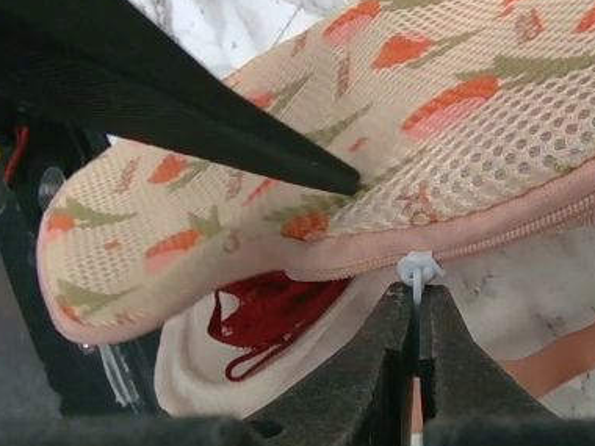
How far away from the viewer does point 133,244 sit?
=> I'd say 20.2 centimeters.
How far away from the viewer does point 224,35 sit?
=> I'd say 37.9 centimeters.
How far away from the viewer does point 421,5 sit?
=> I'd say 19.0 centimeters.
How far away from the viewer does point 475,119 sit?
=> I'd say 13.6 centimeters.
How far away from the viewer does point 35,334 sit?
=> I'd say 47.3 centimeters.
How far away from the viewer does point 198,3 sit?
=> I'd say 39.8 centimeters.
